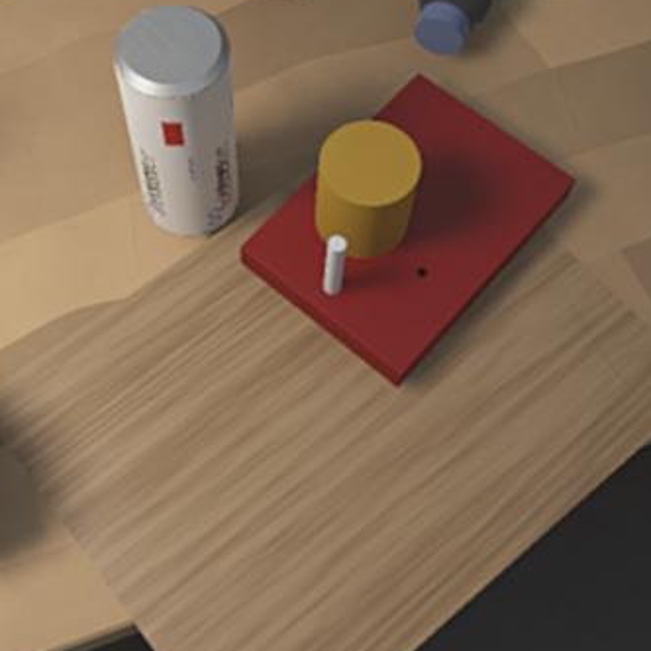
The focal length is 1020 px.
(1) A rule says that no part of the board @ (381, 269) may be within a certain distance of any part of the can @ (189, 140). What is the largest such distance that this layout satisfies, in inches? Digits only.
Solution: 0.9
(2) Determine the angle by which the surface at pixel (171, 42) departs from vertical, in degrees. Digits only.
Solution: 90
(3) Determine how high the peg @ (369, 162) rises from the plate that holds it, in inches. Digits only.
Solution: 2.1
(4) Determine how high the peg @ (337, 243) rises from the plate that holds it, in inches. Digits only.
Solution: 1.8
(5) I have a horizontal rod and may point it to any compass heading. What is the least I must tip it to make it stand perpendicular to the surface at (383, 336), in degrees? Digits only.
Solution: 90
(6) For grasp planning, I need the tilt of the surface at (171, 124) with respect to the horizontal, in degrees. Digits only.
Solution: 90
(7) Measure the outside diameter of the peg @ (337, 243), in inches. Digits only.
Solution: 0.3
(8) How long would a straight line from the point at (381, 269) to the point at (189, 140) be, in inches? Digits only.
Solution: 5.0
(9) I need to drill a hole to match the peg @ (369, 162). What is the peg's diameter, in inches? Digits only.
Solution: 2.0
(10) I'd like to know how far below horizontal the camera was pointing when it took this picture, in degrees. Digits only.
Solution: 66
